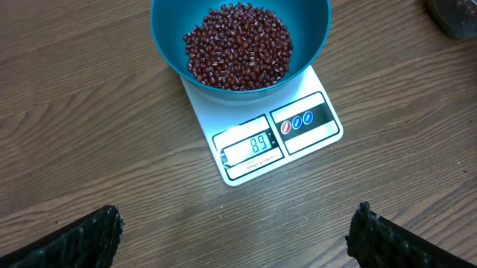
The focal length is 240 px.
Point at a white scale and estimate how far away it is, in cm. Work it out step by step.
Pixel: (268, 129)
Edges: (204, 134), (322, 85)
Span in the image = sqrt((322 - 204)**2 + (134 - 85)**2) = 128 px
True span ~ 15.1 cm
Depth = focal length * true span / span in the image = 240 * 15.1 / 128 = 28.3 cm
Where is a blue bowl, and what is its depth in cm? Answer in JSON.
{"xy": [240, 37], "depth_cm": 27.4}
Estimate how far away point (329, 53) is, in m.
0.324
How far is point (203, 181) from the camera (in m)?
0.287
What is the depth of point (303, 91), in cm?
28.8
